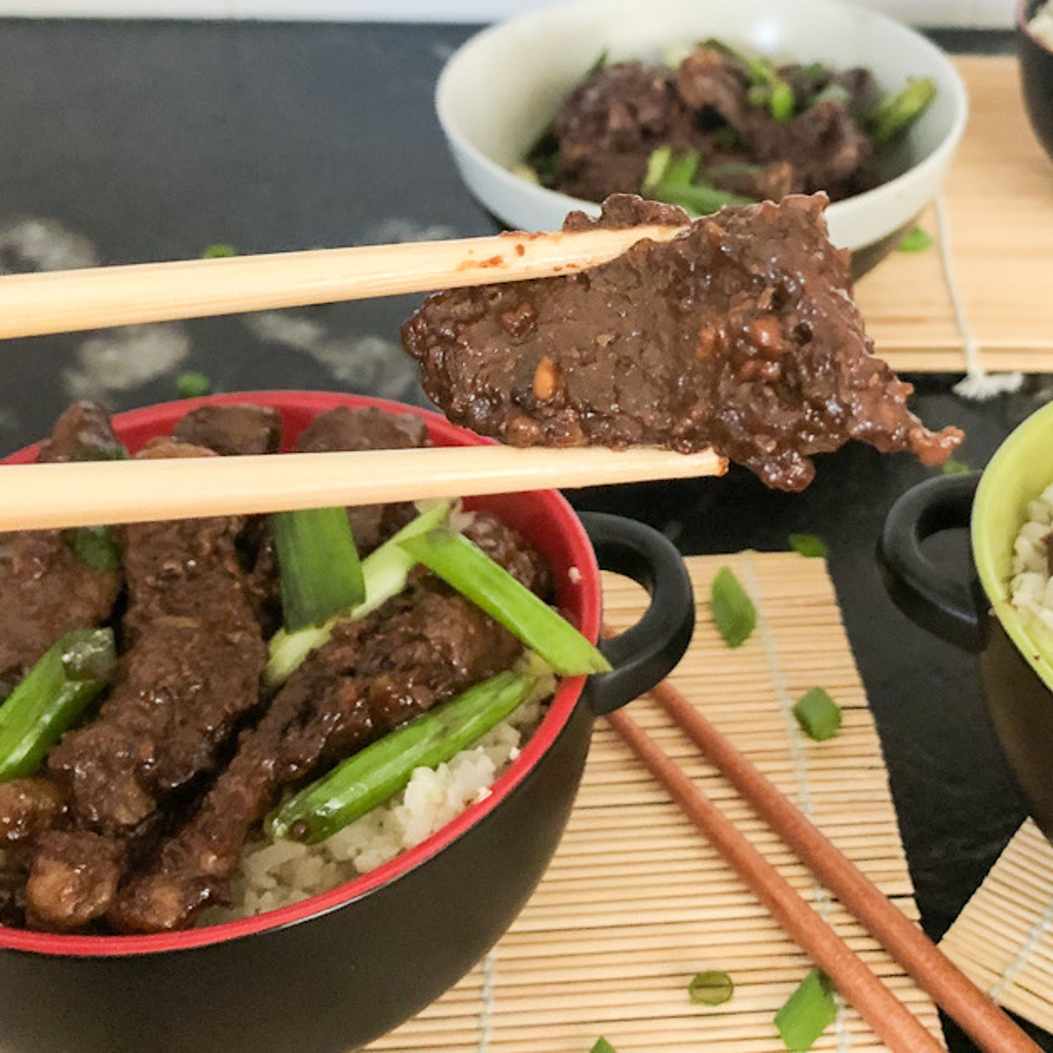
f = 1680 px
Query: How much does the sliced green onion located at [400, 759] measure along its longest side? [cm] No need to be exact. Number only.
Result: 5
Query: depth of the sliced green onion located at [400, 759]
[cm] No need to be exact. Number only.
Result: 26
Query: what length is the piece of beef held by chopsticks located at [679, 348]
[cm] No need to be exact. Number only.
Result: 8
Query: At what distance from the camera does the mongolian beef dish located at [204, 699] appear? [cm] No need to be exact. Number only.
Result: 27
